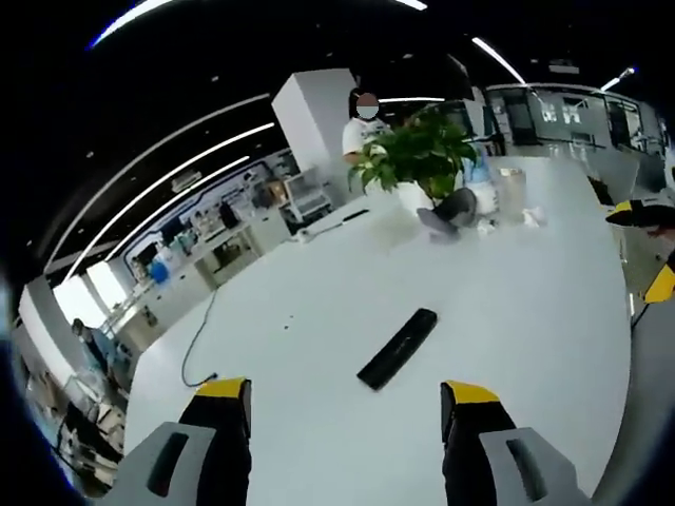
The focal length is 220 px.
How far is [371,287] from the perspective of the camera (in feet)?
1.52

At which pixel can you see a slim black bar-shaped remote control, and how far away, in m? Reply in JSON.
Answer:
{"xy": [399, 347], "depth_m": 0.302}

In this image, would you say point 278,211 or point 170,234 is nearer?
point 278,211

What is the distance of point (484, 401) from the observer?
7.1cm

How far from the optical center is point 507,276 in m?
0.33

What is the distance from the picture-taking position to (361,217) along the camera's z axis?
34.24 inches

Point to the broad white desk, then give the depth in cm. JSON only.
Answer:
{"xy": [316, 316], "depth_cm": 45.1}

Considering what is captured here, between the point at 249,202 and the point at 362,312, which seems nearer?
the point at 362,312

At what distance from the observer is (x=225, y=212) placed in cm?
282.1

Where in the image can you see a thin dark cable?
(195,336)

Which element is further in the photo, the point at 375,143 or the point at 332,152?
the point at 332,152

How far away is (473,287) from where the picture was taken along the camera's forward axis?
0.35 meters

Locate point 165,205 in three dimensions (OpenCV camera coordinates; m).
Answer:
(-4.039, -1.473, 3.479)

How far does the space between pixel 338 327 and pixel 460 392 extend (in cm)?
33.1

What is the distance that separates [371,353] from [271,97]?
13.076ft

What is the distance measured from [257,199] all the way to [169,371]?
9.512 ft

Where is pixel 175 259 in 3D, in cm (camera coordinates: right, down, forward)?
(-237.4, -16.8, 237.0)

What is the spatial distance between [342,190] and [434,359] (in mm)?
2836

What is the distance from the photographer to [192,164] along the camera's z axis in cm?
361.5

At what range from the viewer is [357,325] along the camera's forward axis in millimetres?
388
